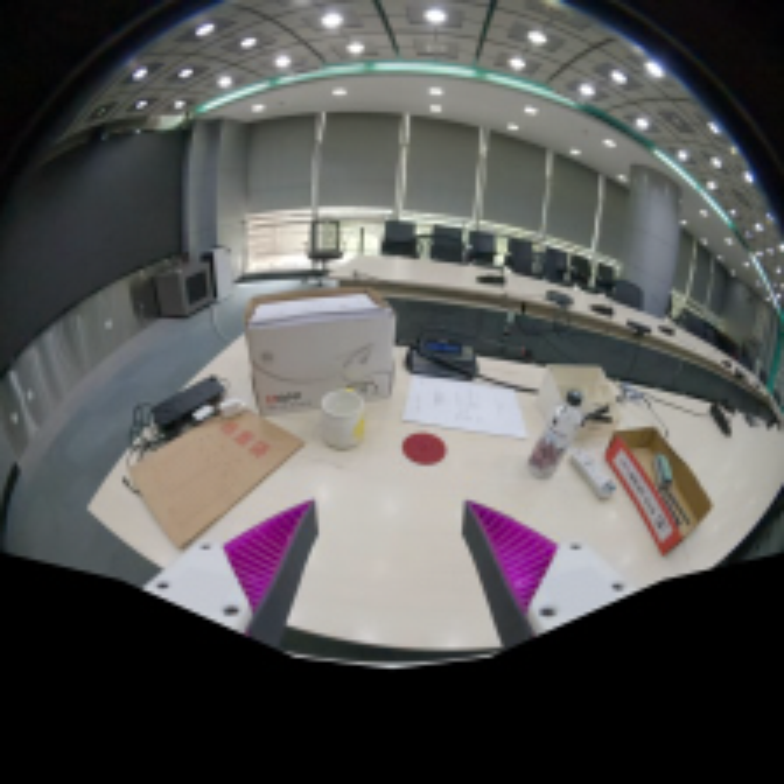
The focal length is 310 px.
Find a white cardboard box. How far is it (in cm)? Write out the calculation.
Location: (320, 344)
Endpoints: (249, 357), (395, 339)
Apparent span = sqrt((395 - 249)^2 + (357 - 339)^2) = 147 px
Actual span: about 30.9 cm
Distance from the camera = focal length * actual span / apparent span = 310 * 30.9 / 147 = 65.2 cm
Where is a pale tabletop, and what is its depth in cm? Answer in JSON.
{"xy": [386, 498], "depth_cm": 50.4}
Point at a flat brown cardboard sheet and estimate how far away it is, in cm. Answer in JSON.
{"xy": [211, 474], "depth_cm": 49.0}
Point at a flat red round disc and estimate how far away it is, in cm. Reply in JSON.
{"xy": [425, 449], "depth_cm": 61.0}
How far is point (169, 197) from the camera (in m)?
2.436
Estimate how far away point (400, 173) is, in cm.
408.1
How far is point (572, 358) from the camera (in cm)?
227.4
